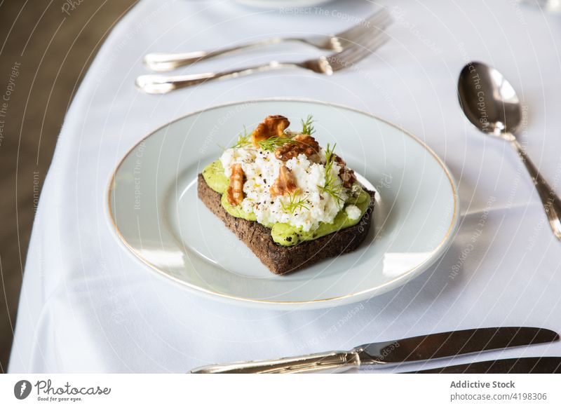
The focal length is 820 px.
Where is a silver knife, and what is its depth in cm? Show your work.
Pixel: (393, 350)
Endpoints: (193, 372), (555, 333)
Size in the image = sqrt((555 - 193)**2 + (372 - 333)**2) = 364 px
True size ~ 18.1 cm
Depth = focal length * true size / size in the image = 820 * 18.1 / 364 = 40.8 cm
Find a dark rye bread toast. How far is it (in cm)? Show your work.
Pixel: (280, 252)
Endpoints: (198, 196), (355, 248)
Size in the image = sqrt((355 - 198)**2 + (248 - 196)**2) = 165 px
True size ~ 9.5 cm
Depth = focal length * true size / size in the image = 820 * 9.5 / 165 = 47.2 cm
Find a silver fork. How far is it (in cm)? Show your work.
Pixel: (311, 65)
Endpoints: (138, 86), (386, 40)
Size in the image = sqrt((386 - 138)**2 + (86 - 40)**2) = 252 px
True size ~ 19.2 cm
Depth = focal length * true size / size in the image = 820 * 19.2 / 252 = 62.5 cm
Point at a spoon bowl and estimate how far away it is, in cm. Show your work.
Pixel: (489, 100)
Endpoints: (465, 65), (514, 137)
Size in the image = sqrt((514 - 465)**2 + (137 - 65)**2) = 87 px
True size ~ 6.1 cm
Depth = focal length * true size / size in the image = 820 * 6.1 / 87 = 57.5 cm
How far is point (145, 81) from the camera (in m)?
0.610
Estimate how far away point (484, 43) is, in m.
0.660
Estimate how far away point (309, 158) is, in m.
0.487
